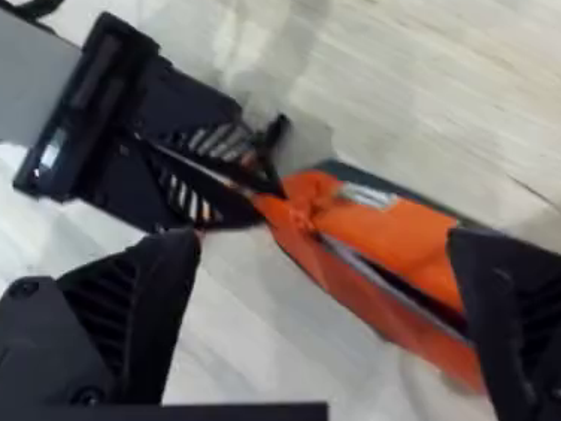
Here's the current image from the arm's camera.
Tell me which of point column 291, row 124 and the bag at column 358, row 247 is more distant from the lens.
Point column 291, row 124
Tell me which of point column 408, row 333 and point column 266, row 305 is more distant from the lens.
Point column 266, row 305
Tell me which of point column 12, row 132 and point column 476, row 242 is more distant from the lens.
Point column 12, row 132
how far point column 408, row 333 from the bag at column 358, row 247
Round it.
0.06 m
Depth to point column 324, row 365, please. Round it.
0.39 m
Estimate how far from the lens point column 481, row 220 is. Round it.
0.34 m
